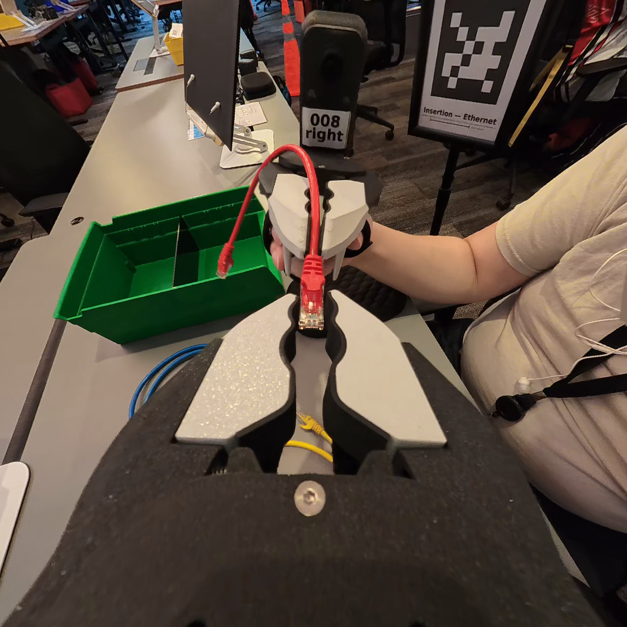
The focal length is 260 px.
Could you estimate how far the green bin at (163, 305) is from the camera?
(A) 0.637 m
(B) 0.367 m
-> B
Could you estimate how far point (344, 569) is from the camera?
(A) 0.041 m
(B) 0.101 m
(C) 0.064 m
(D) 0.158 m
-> A
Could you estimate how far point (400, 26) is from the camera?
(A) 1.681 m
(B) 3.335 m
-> A
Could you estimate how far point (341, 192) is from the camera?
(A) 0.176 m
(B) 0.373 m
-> A
